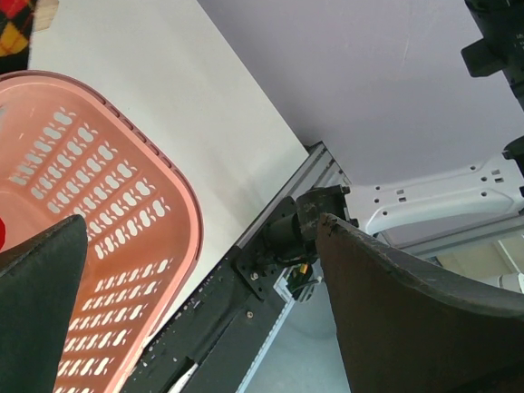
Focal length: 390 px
Q1. Determine whether the black motor housing located at (517, 4) is positioned to the right of the gripper in the frame. (Y/N)
A1. Y.

